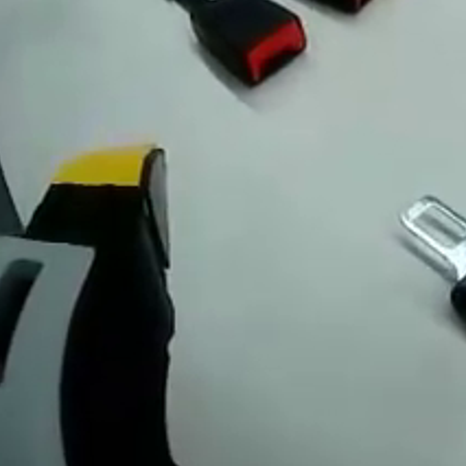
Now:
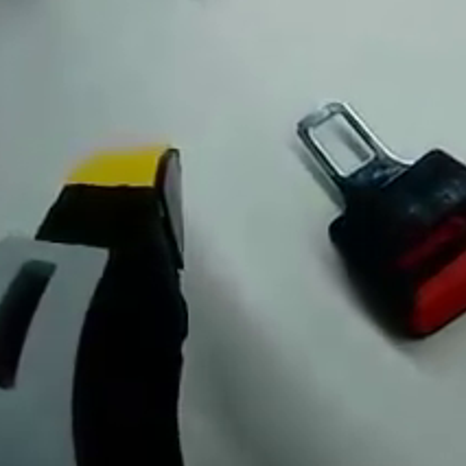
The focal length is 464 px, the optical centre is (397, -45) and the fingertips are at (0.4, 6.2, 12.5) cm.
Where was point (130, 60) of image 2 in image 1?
[212, 172]
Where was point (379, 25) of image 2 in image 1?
[438, 132]
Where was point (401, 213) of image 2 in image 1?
out of view
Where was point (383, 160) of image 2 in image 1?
out of view
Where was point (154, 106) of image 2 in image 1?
[253, 212]
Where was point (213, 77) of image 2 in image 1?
[305, 184]
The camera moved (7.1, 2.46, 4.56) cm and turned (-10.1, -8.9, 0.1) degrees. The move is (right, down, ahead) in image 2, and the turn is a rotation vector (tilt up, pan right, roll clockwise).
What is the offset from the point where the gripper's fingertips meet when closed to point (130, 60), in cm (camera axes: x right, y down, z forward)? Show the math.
Match in image 1: (212, 172)
Lens distortion: too large to triangulate
Depth by eye ≈ 20.1 cm
Right of the camera ≈ -13.4 cm
Down from the camera ≈ 5.3 cm
From the fingertips = (right, down, depth) - fingertips = (-13.4, 5.3, 20.1) - (0.4, 6.2, 12.5) = (-13.8, -0.9, 7.6) cm
Between the fingers? no
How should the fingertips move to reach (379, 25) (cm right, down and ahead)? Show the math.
Match in image 1: (438, 132)
Lens distortion: large, but it has little effect on this depth
Corrected for the turn = (438, 132) rotated by (10.1, 8.9, -0.1) degrees = (509, 46)
Disparity in x = 509 - 379 = 130 px
Pixels from centre = 509 - 397 = 112 px
Depth = (focal length * move right - pixels from centre * move ahead) / disparity = (464 * 7.1 - 112 * 4.56) / 130 = (3294.4 - 510.72) / 130 = 2783.68 / 130 = 21.4 cm
Right of the camera = (x - centre x) * depth / focal length = (379 - 397) * 21.4 / 464 = -0.8 cm
Down from the camera = (y - centre y) * depth / focal length = (25 - (-45)) * 21.4 / 464 = 3.2 cm
From the fingertips = (right, down, depth) - fingertips = (-0.8, 3.2, 21.4) - (0.4, 6.2, 12.5) = (-1.2, -3.0, 8.9) cm
Between the fingers? no
